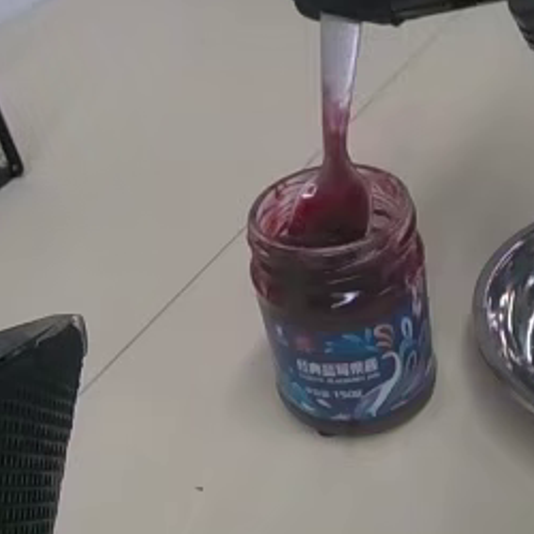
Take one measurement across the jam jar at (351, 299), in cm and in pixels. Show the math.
Real span: about 5.3 cm
Edges: (260, 309), (426, 292)
Span in the image = sqrt((426 - 260)^2 + (309 - 292)^2) = 167 px
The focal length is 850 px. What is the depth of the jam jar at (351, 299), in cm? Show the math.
Depth = focal length * real span / span in the image = 850 * 5.3 / 167 = 27.0 cm
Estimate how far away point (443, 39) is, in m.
0.547
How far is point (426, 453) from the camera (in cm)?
27.7
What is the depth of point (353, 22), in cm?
25.1
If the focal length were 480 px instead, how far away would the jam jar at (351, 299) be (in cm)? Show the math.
Depth = focal length * real span / span in the image = 480 * 5.3 / 167 = 15.2 cm
